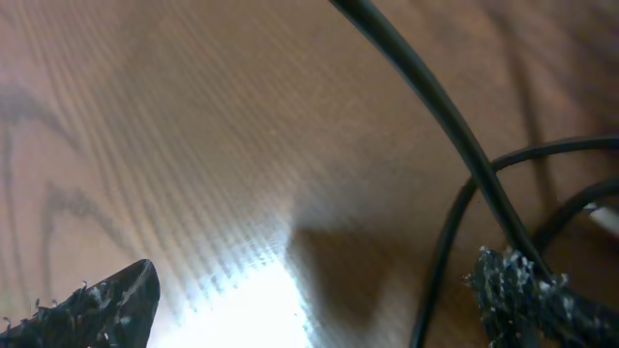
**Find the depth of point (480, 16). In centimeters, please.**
Approximately 13.5 cm.

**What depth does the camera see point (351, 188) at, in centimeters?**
Approximately 13.8 cm.

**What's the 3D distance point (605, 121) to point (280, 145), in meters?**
Approximately 0.128 m.

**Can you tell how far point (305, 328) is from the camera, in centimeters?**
Approximately 13.3 cm.

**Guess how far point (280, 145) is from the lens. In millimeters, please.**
Approximately 152 mm.

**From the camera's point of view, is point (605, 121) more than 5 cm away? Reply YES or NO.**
YES.

